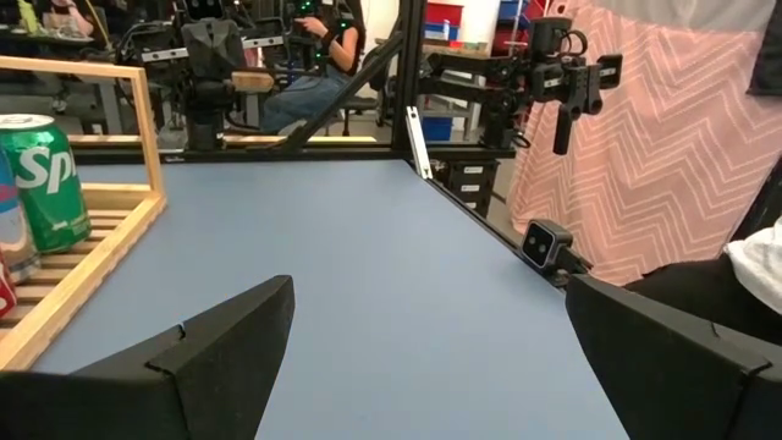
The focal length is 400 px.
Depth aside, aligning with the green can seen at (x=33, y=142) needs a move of 326 millimeters to the left and 5 millimeters up.
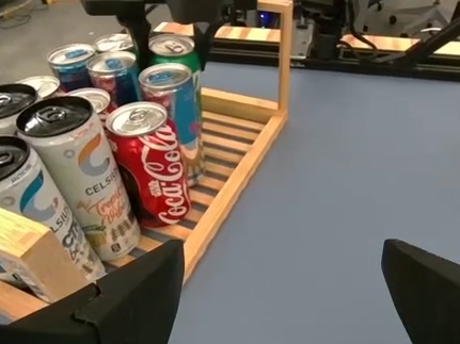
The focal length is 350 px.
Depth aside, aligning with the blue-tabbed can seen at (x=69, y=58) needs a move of 212 millimeters to the left and 69 millimeters up.
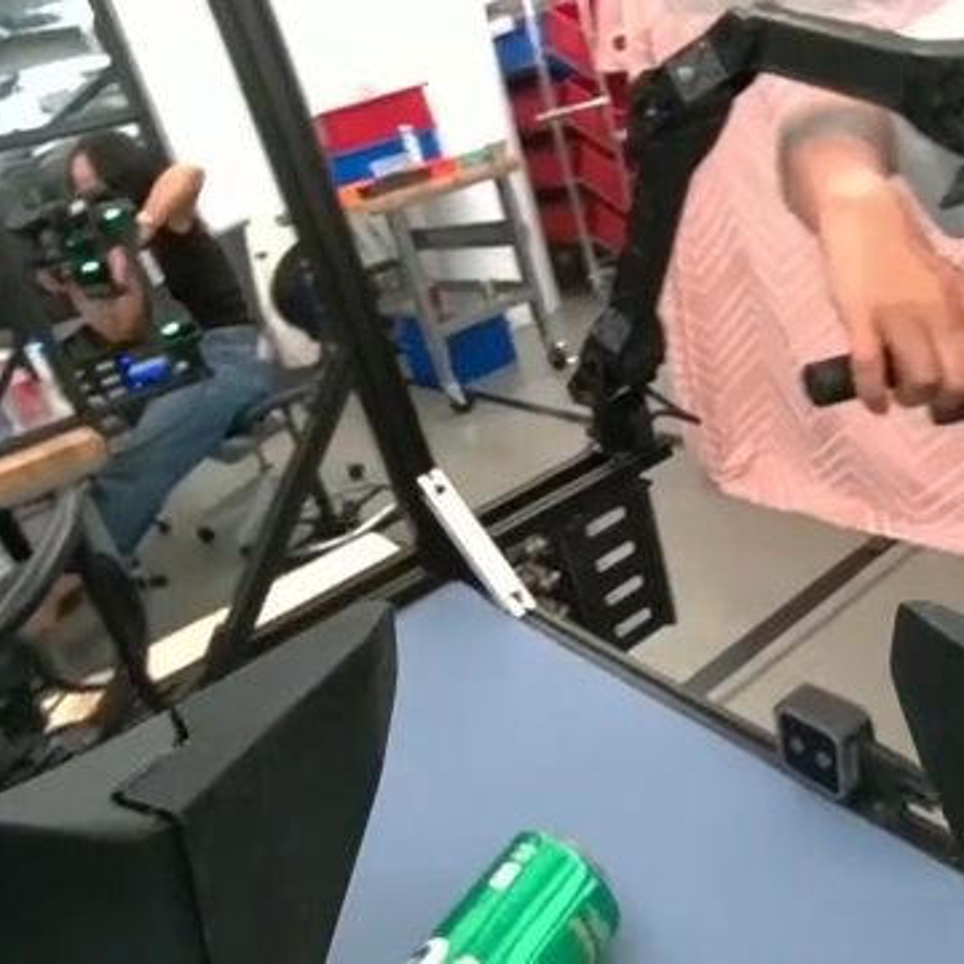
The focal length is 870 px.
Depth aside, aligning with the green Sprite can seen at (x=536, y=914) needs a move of 23 millimeters to the left and 249 millimeters down.
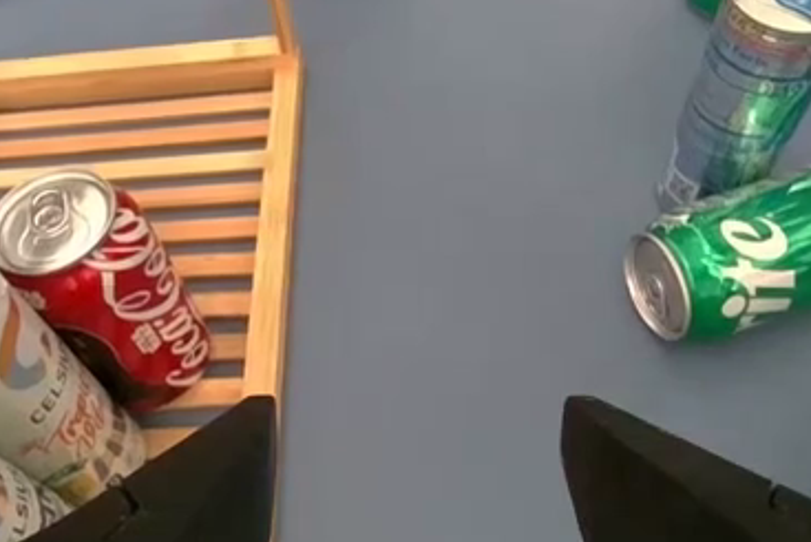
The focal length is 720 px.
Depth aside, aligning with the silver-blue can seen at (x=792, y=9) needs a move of 173 millimeters to the right and 70 millimeters up.
